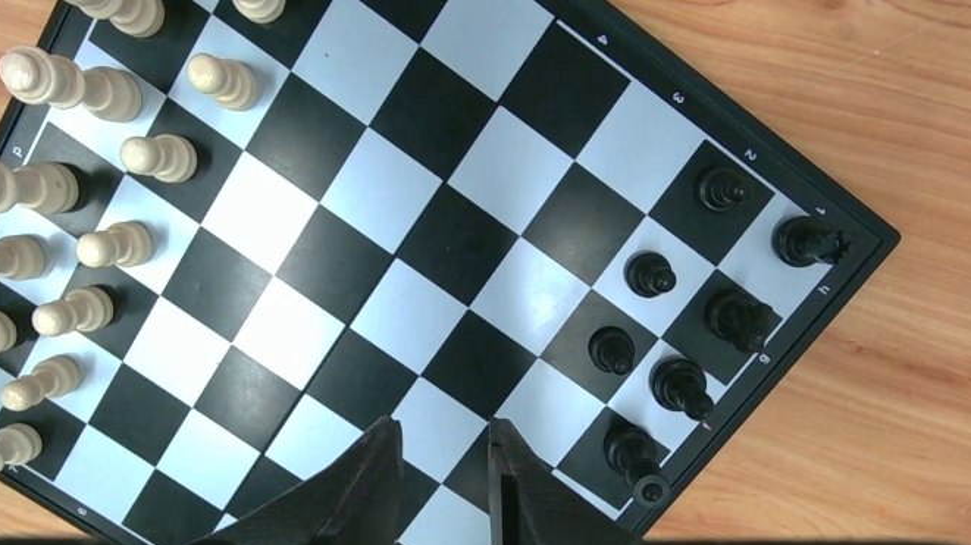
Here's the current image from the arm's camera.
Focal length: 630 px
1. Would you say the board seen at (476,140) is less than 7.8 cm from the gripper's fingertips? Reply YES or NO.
NO
